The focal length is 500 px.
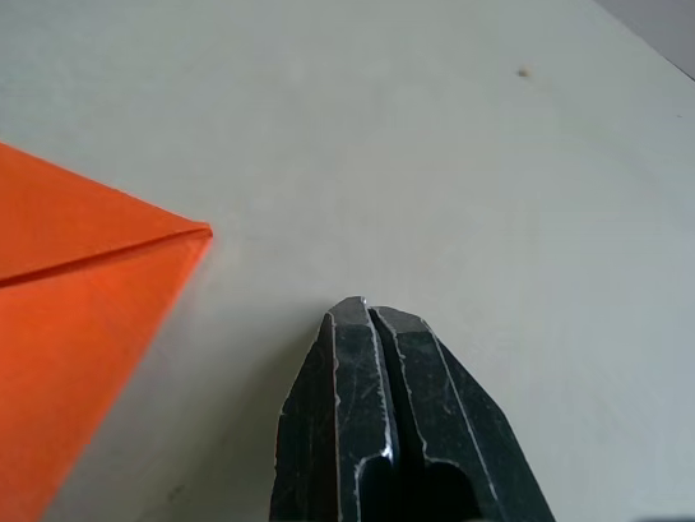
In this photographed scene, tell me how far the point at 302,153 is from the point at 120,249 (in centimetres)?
5.2

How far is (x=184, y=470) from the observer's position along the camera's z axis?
3.28 inches

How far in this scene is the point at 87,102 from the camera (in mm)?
115

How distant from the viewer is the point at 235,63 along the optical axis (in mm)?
132

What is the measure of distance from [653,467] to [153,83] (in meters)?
0.148

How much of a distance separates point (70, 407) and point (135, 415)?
10mm

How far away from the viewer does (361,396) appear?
65 mm

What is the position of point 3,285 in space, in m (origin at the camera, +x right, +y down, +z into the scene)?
(-0.061, 0.004, 0.086)

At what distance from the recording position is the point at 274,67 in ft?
0.444

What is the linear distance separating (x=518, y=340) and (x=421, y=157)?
5.5 centimetres

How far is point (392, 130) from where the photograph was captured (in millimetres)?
138

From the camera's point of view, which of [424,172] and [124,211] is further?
[424,172]

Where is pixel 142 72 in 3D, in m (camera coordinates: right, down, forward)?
(-0.051, -0.047, 0.122)

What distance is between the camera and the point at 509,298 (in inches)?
4.68

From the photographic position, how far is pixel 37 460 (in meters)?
0.076

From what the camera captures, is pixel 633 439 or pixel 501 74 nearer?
pixel 633 439

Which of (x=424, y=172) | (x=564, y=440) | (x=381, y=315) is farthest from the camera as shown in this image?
(x=424, y=172)

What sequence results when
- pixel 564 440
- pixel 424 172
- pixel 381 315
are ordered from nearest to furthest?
1. pixel 381 315
2. pixel 564 440
3. pixel 424 172

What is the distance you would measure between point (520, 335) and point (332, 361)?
0.199ft

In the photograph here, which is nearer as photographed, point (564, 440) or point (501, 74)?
point (564, 440)

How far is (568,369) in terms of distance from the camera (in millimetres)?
115

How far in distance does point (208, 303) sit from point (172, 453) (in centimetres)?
2.8

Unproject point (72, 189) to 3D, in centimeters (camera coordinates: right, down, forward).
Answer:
(-5.6, -1.4, 9.9)
